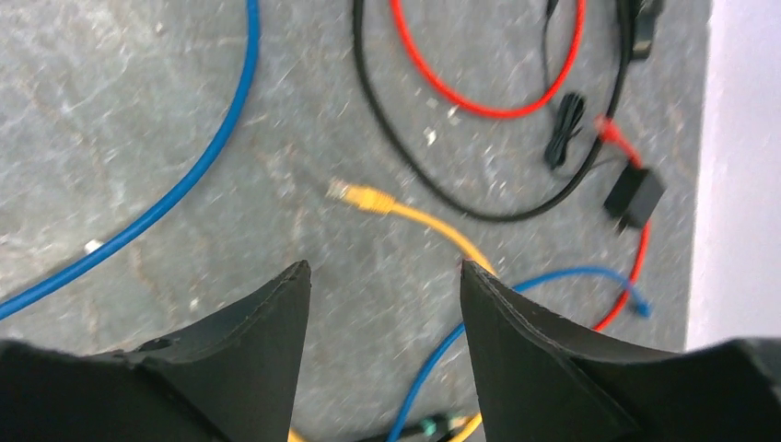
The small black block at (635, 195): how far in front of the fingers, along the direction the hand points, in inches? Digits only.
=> 6.3
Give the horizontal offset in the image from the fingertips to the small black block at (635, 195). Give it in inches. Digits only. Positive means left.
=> -8.7
